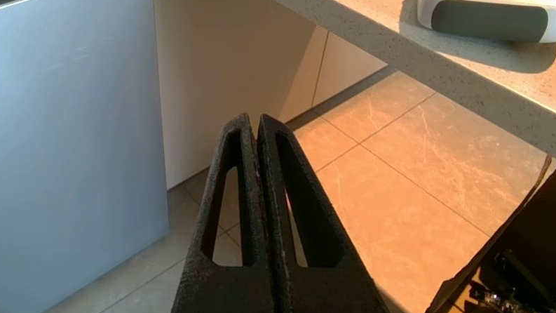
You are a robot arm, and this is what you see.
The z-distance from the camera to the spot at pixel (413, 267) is 1.28 m.
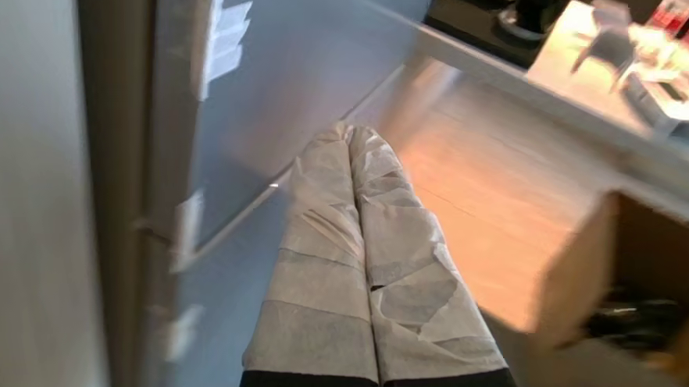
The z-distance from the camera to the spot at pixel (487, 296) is 1.65 m.
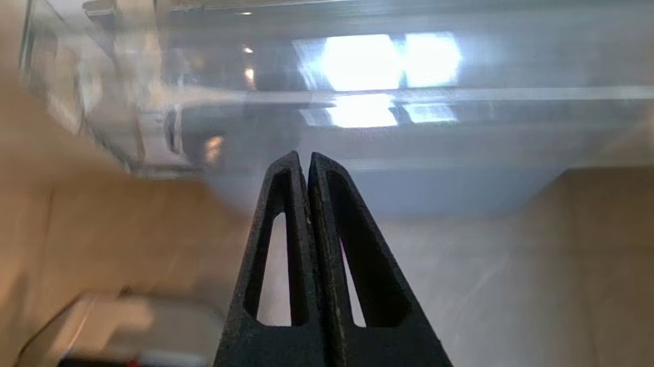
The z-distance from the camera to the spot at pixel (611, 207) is 1.19 m.
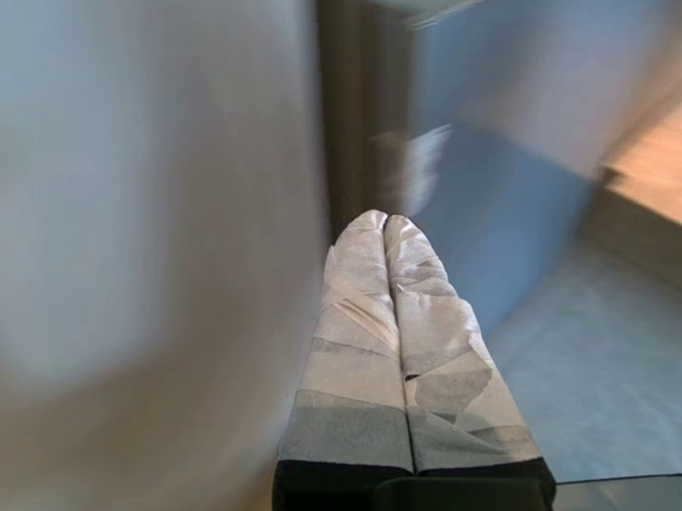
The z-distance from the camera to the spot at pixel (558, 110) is 0.64 m.
